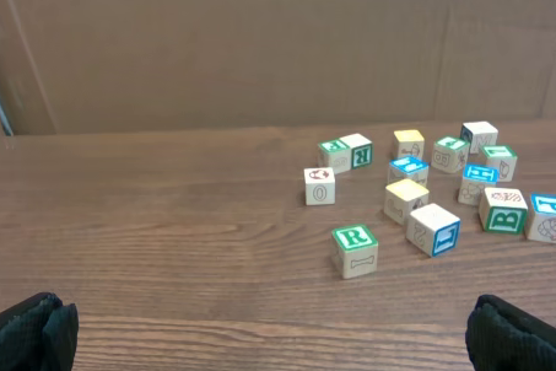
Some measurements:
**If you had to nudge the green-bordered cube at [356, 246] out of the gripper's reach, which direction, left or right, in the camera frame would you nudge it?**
right

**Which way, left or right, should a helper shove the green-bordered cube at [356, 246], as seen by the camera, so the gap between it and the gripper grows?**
right

